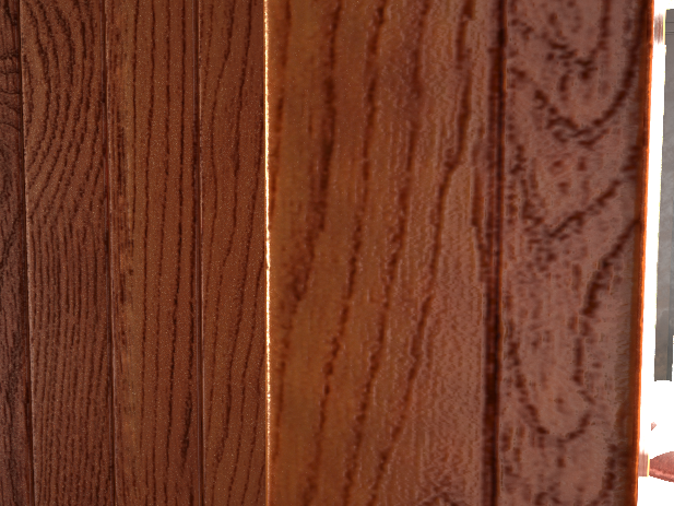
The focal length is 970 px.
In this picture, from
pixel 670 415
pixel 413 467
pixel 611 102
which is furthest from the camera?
pixel 670 415

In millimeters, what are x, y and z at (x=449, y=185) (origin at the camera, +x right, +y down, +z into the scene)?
(44, -27, 388)

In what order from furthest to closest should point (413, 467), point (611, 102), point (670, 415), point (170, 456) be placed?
point (670, 415), point (170, 456), point (413, 467), point (611, 102)

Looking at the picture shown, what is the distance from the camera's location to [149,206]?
1.10 m

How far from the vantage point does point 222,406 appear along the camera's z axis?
109 centimetres

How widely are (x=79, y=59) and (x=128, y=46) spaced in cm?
7

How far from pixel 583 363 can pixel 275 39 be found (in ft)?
0.59

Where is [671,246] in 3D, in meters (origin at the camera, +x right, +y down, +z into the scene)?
(1.54, -0.03, 4.63)

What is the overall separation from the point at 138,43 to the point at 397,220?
0.77 metres

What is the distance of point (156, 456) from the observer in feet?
3.68

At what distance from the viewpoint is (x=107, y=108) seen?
3.62 ft

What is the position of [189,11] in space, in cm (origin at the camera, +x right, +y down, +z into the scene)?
(-16, -27, 106)

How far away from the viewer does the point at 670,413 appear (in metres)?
3.38

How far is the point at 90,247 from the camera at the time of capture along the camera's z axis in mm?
1127

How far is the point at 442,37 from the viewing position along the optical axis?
0.38 meters

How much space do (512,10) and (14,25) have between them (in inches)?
35.5

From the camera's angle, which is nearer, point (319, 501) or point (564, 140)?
point (564, 140)

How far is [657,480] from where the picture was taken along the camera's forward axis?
13.9 ft

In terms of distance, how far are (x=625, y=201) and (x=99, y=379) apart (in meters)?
0.88

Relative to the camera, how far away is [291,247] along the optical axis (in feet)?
1.35

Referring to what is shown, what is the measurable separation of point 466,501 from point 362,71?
0.18 m

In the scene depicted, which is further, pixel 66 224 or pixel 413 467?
pixel 66 224

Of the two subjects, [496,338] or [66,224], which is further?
[66,224]
